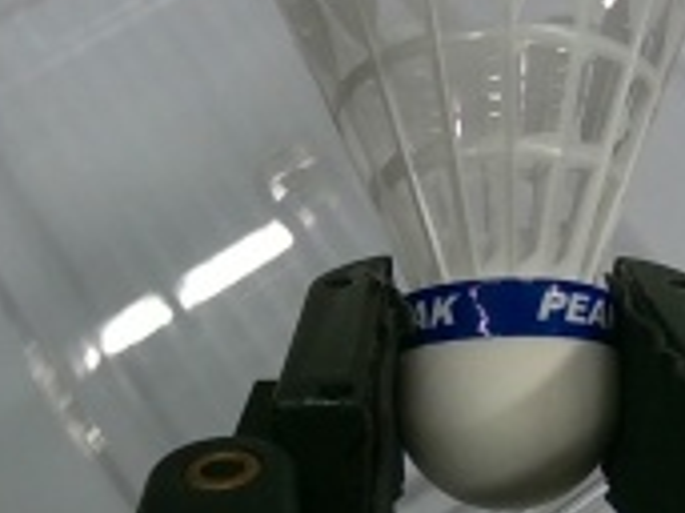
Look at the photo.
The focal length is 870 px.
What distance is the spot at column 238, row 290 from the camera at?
26cm
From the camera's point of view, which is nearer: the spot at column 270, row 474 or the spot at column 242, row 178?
the spot at column 270, row 474
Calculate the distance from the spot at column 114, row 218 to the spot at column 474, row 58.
20cm
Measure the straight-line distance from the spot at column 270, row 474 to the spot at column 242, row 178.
21cm
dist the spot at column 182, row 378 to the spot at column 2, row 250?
7cm
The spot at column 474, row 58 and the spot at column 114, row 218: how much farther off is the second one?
19cm
